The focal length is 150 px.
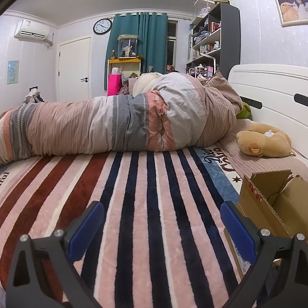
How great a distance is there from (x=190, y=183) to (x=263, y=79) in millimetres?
1008

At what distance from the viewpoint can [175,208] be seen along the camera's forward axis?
375 mm

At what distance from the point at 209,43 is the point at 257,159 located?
196.3 centimetres

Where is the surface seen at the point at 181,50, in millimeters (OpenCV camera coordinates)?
(540, -2155, 2435)

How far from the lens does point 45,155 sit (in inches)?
22.37

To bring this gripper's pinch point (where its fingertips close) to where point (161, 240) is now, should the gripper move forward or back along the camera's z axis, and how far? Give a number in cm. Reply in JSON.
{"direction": "forward", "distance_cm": 15.6}

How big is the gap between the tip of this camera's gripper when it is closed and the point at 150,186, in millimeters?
338

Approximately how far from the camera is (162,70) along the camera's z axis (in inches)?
100.01

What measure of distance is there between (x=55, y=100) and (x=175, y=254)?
3659 mm

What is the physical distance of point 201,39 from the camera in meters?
1.62

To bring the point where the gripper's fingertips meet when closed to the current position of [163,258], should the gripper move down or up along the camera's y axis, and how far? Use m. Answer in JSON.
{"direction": "down", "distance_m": 0.175}

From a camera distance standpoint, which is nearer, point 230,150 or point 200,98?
point 200,98

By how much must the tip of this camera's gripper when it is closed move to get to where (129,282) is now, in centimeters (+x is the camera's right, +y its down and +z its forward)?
(-5.8, 19.8, 6.0)

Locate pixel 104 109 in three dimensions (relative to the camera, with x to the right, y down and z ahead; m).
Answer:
(-0.213, -0.191, 0.573)

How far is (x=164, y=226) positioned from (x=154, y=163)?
0.30 meters

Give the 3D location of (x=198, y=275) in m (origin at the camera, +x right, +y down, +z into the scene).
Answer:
(0.083, 0.238, 0.200)

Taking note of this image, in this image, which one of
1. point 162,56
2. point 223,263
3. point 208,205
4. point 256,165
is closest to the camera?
point 223,263

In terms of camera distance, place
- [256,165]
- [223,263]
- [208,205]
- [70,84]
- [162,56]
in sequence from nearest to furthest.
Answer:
[223,263]
[208,205]
[256,165]
[162,56]
[70,84]

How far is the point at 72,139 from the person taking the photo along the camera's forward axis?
543mm

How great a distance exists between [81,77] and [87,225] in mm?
3429

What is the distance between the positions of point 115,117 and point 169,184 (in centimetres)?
34.0

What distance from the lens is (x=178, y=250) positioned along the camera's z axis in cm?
25.9

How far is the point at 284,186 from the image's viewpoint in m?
0.23

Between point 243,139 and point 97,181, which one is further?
point 243,139

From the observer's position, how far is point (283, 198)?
0.762 ft

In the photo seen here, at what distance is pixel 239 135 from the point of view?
22.46 inches

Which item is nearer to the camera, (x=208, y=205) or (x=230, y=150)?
(x=208, y=205)
